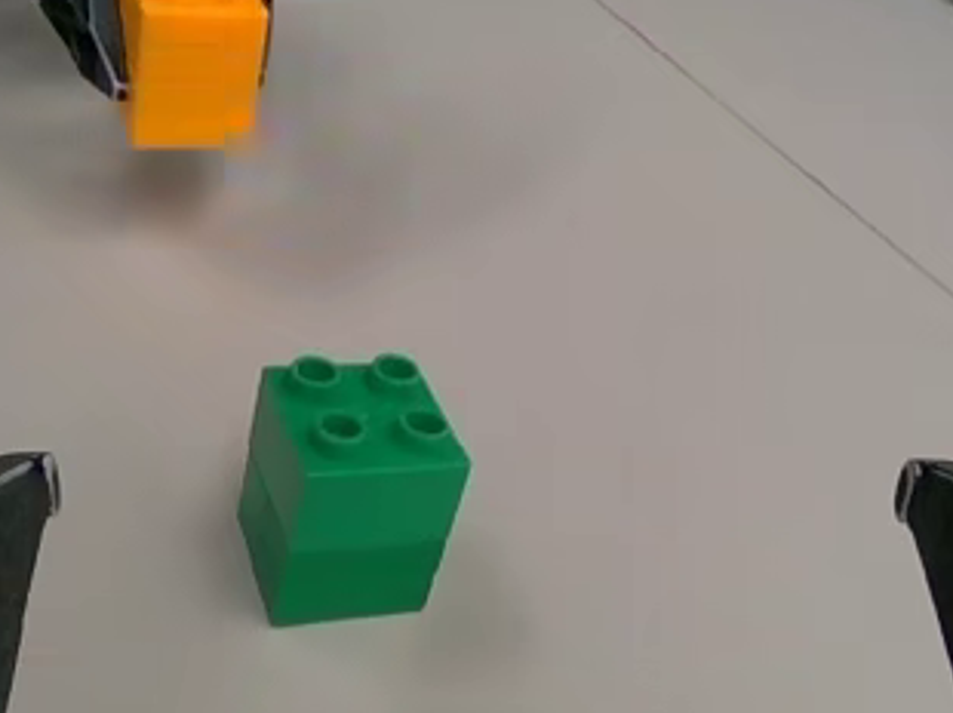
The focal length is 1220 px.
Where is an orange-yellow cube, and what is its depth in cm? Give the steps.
Pixel: (192, 10)
Edge pixels: (126, 46), (264, 41)
Span in pixels = √((264 - 126)² + (46 - 41)²) = 138 px
Real span ≈ 3.2 cm
Distance = focal length × real span / span in pixels = 1220 × 3.2 / 138 = 28.3 cm
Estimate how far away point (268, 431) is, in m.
0.22
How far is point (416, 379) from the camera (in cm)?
22.2
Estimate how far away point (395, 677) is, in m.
0.22
